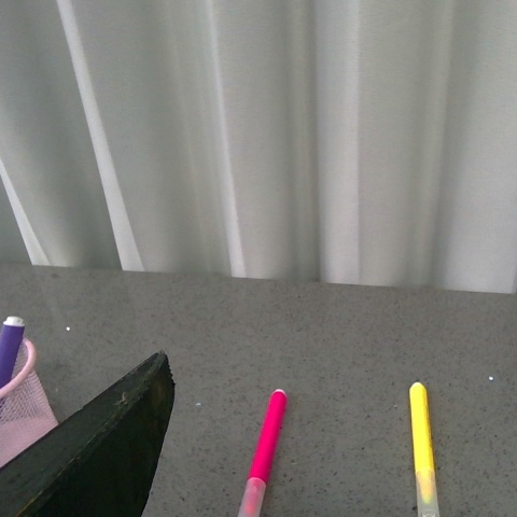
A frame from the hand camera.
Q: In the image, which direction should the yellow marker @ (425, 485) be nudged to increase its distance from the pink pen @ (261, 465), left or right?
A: right
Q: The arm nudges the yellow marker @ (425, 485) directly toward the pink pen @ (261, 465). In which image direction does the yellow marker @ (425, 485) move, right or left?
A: left
